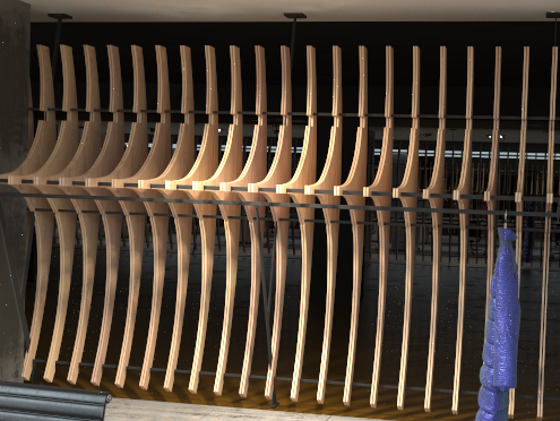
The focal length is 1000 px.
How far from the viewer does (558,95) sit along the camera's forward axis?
12.7m

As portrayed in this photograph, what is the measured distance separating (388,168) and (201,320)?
5.62 feet

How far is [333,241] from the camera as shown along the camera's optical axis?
6.94 metres

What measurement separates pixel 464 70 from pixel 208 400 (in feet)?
18.4

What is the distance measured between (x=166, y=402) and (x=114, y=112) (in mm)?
2117

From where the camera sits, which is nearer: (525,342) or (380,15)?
(380,15)

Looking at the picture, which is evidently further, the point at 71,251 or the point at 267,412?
the point at 71,251

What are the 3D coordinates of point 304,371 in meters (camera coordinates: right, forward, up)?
(0.21, 8.43, -1.36)

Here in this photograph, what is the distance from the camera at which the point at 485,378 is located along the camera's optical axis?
583 cm

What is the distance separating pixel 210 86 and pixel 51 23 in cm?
249

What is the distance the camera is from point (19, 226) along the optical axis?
7224 mm

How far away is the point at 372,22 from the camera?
8190mm

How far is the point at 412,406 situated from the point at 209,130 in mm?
2451

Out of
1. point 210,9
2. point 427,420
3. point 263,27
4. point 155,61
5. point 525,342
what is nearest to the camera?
point 427,420

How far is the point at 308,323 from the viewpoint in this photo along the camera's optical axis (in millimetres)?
11423

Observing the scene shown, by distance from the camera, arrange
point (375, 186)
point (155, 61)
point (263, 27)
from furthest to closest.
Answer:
point (155, 61) > point (263, 27) > point (375, 186)

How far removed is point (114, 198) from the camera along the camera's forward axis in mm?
6658

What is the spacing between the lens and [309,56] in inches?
272

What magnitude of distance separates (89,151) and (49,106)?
49 cm

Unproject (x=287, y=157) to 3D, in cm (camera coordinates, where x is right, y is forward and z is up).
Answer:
(6, 711, 37)

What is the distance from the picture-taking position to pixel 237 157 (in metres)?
7.17

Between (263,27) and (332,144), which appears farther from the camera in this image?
(263,27)

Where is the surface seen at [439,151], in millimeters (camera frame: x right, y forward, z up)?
(1064, 6654, 396)
